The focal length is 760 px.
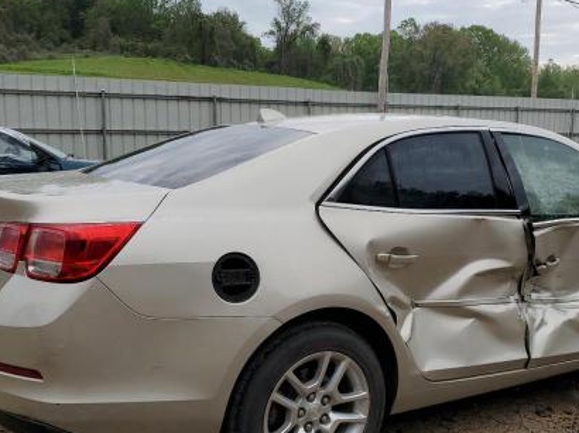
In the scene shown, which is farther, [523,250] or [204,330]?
[523,250]

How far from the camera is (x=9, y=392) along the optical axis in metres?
2.65

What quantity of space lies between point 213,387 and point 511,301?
157 cm

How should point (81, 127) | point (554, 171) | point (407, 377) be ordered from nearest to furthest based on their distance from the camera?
1. point (407, 377)
2. point (554, 171)
3. point (81, 127)

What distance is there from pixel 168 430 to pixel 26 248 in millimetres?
812

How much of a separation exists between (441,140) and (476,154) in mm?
209

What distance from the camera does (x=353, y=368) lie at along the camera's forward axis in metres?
2.99

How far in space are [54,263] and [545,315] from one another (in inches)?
91.6

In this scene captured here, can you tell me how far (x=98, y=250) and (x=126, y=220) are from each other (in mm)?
152

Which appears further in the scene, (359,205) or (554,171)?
(554,171)

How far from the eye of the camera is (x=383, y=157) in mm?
3328

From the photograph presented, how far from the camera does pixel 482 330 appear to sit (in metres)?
3.40

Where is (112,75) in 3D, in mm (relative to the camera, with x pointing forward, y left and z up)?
(66436, 15042, 11985)

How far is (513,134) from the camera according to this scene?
3.81 metres

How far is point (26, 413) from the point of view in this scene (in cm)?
262

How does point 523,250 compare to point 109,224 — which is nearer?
point 109,224

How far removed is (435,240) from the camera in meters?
3.27

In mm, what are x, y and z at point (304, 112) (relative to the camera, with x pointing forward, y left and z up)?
(25328, -504, 3446)

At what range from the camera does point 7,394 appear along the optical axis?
2.65 m

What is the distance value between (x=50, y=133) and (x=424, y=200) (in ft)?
61.6

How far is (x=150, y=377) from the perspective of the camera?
2631 millimetres

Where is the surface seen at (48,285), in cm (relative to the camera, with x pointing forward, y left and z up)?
(262, 81, -24)

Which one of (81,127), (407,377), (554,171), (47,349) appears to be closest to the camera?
(47,349)
